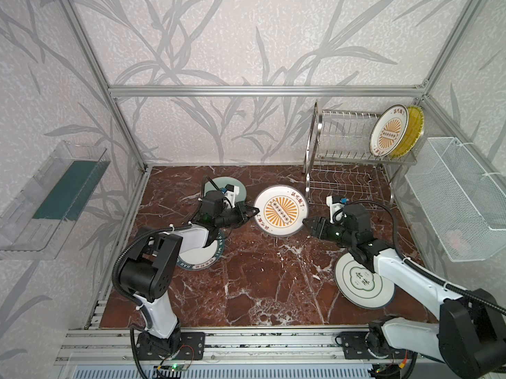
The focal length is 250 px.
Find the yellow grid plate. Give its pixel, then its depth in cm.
(416, 119), 80.7 cm
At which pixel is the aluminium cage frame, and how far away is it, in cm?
(113, 91), 96.1 cm
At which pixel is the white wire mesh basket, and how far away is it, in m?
(482, 226), 0.612 m
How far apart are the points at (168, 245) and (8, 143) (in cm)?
46.9
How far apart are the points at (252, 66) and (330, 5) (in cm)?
30.6
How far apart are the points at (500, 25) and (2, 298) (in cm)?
144.2
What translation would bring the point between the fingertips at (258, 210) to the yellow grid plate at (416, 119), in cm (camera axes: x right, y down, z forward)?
49.9, -29.8, -11.0
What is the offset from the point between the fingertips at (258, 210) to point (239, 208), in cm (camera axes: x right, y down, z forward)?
-6.6, -1.4, -8.7
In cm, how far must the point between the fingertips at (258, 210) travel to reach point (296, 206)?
13.8
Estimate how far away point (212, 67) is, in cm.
92.5
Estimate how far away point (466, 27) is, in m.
0.789
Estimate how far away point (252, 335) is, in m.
0.782
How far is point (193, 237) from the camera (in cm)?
64.1
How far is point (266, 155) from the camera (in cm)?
125.1
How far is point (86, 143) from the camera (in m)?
0.884
